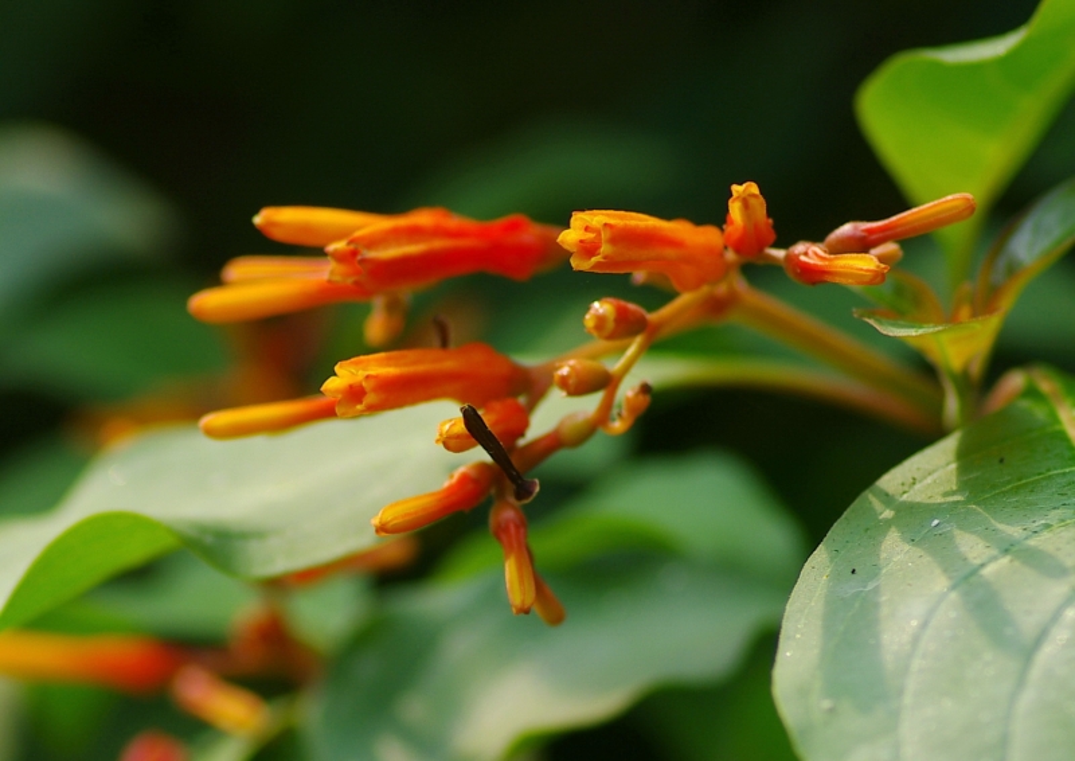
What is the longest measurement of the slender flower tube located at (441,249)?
I'd say 18 millimeters.

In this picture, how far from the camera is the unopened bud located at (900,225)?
Depth: 117 millimeters.

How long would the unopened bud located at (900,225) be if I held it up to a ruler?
Probably 11 millimeters.

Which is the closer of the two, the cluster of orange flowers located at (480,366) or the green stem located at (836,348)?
The cluster of orange flowers is closer.

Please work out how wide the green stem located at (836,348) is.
It measures about 3 millimeters.

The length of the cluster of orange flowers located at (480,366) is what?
close to 58 millimeters

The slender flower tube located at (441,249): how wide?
I'd say 6 millimeters.

